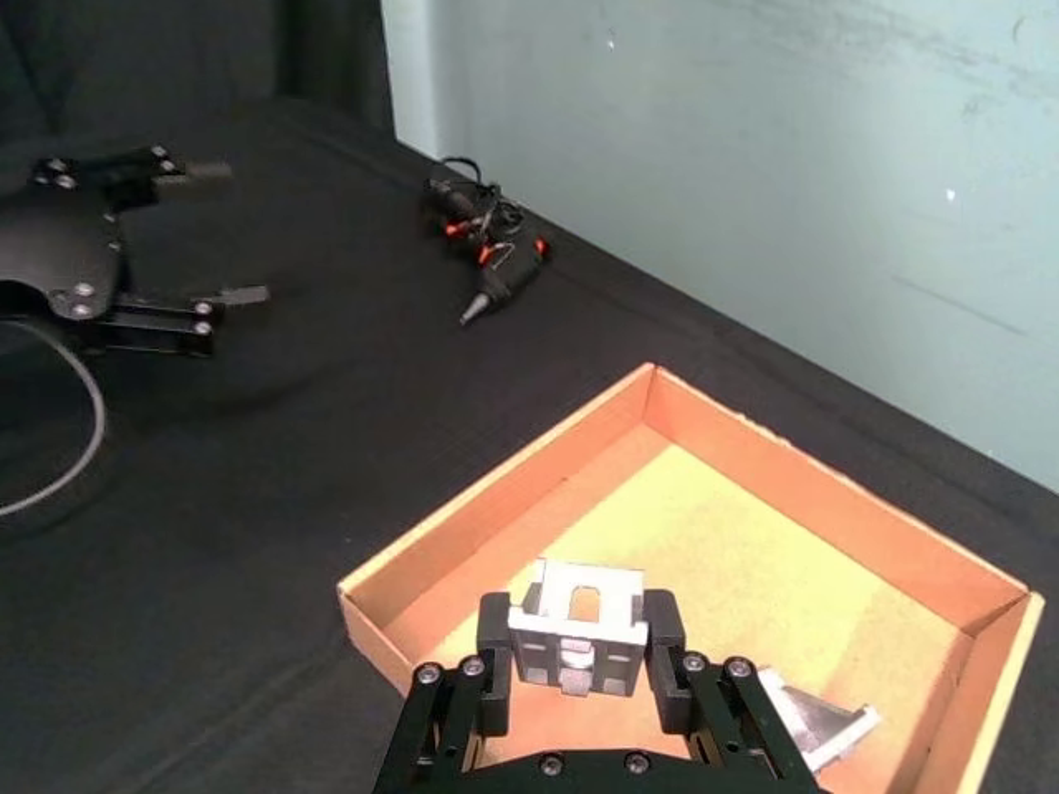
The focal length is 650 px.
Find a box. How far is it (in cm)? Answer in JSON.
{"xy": [791, 569], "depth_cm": 31.0}
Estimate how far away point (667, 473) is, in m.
0.35
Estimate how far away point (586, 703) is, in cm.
25.3
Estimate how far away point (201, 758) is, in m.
0.23
